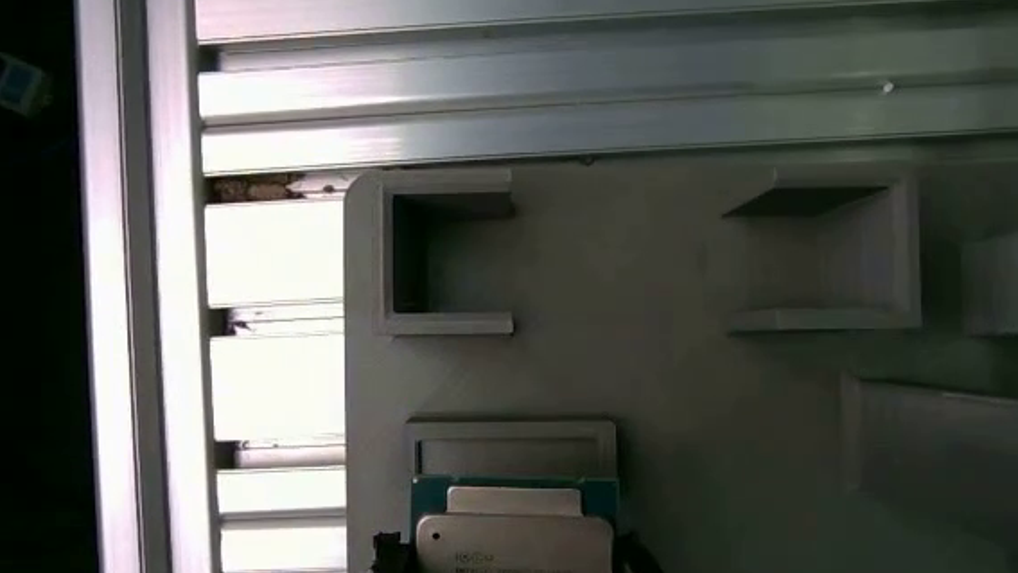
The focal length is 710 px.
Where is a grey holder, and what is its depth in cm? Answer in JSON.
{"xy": [828, 243], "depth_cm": 19.4}
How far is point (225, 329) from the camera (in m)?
0.216
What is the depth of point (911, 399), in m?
0.171
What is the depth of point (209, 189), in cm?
21.6
